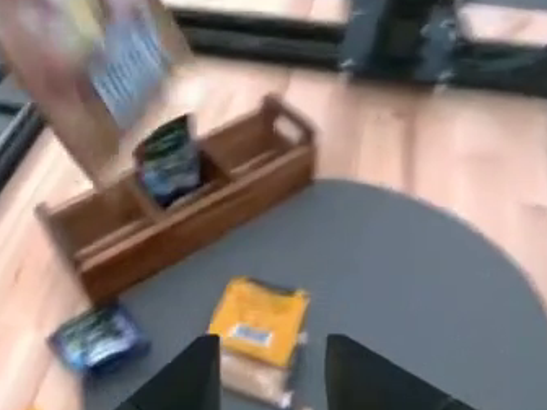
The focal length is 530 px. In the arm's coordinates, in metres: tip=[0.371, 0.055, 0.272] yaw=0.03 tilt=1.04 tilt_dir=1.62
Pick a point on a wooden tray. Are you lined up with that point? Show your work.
Wooden tray: at (101, 217)
Going straight down, the gripper lands: below the picture
Gap right in the picture ≈ -0.128 m
Gap up in the picture ≈ 0.276 m
Picture right, in the arm's axes = (cos(yaw), sin(yaw)) = (cos(0.03), sin(0.03)) = (1.000, 0.030)
Picture up, in the arm's axes = (-sin(yaw), cos(yaw)) = (-0.030, 1.000)
Move = gap right · picture right + gap up · picture up = -0.128 · (1.000, 0.030) + 0.276 · (-0.030, 1.000) = (-0.136, 0.272) m
Target = tip + move = (0.371, 0.055) + (-0.136, 0.272) = (0.235, 0.327) m
Distance to move = √((-0.136)² + 0.272²) = 0.304 m
Lined up (within 0.02 m)? 0.304 ≥ 0.02, so no
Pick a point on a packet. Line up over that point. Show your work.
Packet: at (166, 152)
Going straight down, the gripper lands: below the picture
Gap right in the picture ≈ -0.069 m
Gap up in the picture ≈ 0.312 m
Picture right, in the arm's axes = (cos(yaw), sin(yaw)) = (cos(0.03), sin(0.03)) = (1.000, 0.030)
Picture up, in the arm's axes = (-sin(yaw), cos(yaw)) = (-0.030, 1.000)
Move = gap right · picture right + gap up · picture up = -0.069 · (1.000, 0.030) + 0.312 · (-0.030, 1.000) = (-0.078, 0.310) m
Target = tip + move = (0.371, 0.055) + (-0.078, 0.310) = (0.293, 0.365) m
Distance to move = √((-0.078)² + 0.310²) = 0.320 m
Lined up to begin with (within 0.02 m)? 0.320 ≥ 0.02, so no
